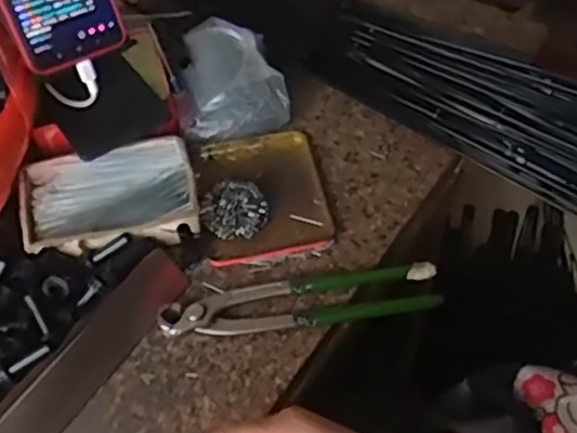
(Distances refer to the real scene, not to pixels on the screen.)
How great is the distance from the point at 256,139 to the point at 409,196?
0.14 meters

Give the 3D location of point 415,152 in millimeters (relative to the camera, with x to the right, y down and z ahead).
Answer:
(109, -56, 582)

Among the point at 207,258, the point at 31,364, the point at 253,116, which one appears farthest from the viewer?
the point at 253,116

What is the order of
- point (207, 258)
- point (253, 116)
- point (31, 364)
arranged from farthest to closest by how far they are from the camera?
point (253, 116) → point (207, 258) → point (31, 364)

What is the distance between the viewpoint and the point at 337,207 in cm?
55.4

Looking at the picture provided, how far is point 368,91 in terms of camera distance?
60.8cm

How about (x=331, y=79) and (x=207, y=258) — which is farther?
(x=331, y=79)

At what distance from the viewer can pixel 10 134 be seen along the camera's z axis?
488mm

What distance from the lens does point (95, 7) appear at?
0.51m

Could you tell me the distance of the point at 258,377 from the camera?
1.532ft

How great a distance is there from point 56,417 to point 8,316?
7.8 centimetres

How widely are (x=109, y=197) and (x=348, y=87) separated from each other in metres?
0.23

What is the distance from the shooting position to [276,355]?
476mm

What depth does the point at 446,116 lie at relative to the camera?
587 mm

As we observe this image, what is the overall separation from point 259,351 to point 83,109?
9.31 inches

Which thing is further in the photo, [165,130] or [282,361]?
[165,130]

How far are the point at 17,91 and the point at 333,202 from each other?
25.2 centimetres

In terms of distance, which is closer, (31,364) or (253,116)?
(31,364)

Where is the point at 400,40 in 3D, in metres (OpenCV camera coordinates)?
(0.104, -0.164, 0.627)

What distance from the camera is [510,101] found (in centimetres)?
58.2

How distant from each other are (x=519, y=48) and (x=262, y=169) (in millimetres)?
286

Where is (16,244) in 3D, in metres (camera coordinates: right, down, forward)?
(-0.193, 0.020, 0.491)

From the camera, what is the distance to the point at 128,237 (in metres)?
0.51
